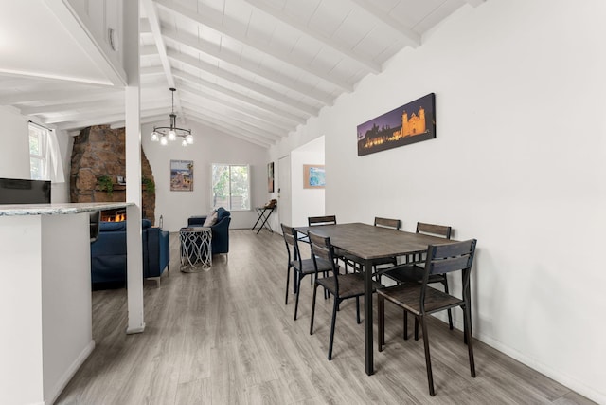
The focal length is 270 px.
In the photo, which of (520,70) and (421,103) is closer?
(520,70)

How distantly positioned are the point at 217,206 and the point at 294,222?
2.77 m

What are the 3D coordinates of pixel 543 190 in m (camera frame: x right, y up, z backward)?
(1.42, 0.07, -1.62)

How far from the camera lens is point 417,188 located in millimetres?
2578

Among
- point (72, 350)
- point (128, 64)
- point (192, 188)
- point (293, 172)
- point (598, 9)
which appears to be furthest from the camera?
point (192, 188)

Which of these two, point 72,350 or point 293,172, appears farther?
point 293,172

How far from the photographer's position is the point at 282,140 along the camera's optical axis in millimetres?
6898

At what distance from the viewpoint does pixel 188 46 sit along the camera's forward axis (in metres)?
3.62

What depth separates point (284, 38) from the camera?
2.96 m

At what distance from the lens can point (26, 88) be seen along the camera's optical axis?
153 inches

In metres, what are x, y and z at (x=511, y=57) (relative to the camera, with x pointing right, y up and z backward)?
(1.35, 0.94, -1.77)

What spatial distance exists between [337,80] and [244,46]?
1.20 meters

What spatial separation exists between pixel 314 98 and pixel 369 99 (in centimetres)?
101

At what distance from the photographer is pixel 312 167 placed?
6.65m

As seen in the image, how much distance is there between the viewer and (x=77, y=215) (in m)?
1.78

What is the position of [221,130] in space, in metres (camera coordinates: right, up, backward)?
(-2.35, 2.06, -7.81)

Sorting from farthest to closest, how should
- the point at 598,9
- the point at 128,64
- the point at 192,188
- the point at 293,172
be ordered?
the point at 192,188 → the point at 293,172 → the point at 128,64 → the point at 598,9

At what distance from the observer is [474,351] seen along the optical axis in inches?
74.1

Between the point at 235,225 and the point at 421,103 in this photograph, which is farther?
the point at 235,225

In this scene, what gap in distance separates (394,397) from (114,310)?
2.52 m

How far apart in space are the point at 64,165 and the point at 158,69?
346cm

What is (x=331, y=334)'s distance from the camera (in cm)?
177

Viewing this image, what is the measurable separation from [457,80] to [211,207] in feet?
22.7
